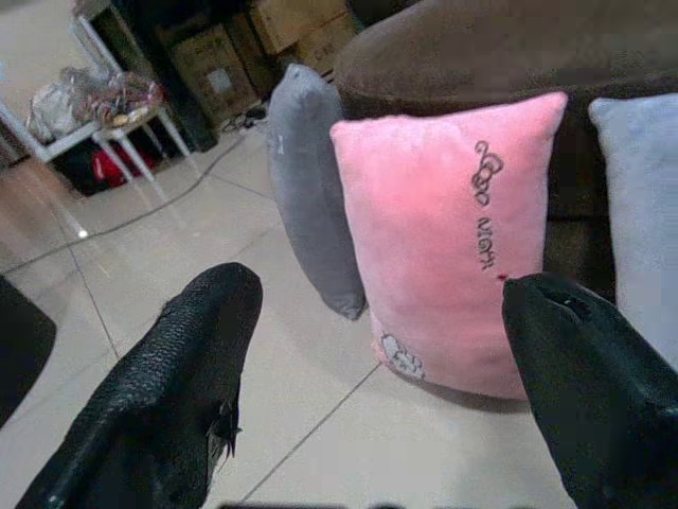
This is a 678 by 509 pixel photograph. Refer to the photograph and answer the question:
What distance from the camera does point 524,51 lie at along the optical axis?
0.421 m

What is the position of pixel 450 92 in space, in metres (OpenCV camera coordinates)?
(0.121, -0.180, 0.484)

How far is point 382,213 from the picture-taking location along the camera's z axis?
0.504 meters

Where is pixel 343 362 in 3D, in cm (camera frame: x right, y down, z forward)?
(0.2, 18.5, 73.1)

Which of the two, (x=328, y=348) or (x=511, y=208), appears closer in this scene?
(x=511, y=208)

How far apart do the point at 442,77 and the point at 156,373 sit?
1.639 ft

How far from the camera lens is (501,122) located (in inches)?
16.09

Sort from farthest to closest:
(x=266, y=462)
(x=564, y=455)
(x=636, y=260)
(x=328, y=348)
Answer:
(x=328, y=348)
(x=266, y=462)
(x=636, y=260)
(x=564, y=455)

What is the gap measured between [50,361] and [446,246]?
107.0 cm

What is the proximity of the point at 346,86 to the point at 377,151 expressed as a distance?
20.2 cm

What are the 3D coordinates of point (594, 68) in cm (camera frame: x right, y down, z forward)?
(22.0, -16.1, 37.5)

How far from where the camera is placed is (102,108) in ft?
5.654

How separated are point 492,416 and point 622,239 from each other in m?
0.294

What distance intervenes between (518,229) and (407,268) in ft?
0.435

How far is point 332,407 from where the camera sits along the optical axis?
67.0 cm

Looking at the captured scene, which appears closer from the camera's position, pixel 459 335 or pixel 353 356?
pixel 459 335

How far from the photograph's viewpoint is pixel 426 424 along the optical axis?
590mm

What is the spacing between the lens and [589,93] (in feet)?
1.294

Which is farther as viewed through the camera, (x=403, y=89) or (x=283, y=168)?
(x=283, y=168)

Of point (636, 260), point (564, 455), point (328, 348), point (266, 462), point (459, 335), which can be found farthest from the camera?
point (328, 348)

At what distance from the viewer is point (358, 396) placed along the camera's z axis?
2.198 ft

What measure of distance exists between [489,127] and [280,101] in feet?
1.091

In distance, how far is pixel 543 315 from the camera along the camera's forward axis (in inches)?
3.23
